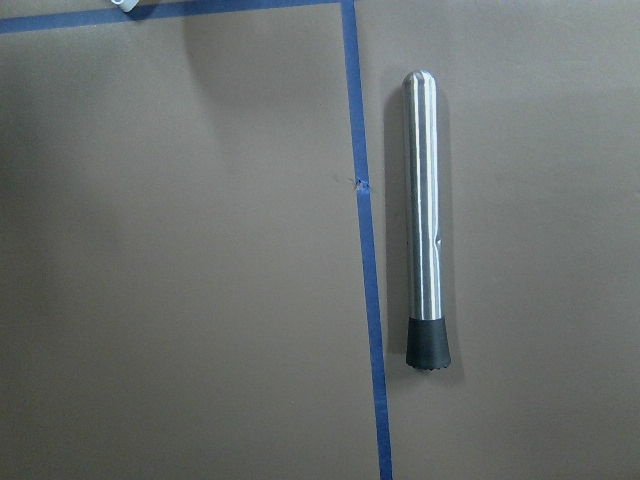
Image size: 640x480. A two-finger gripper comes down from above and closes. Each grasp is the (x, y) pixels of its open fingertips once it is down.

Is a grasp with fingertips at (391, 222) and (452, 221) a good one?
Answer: Yes

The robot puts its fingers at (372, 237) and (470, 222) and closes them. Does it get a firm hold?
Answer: Yes

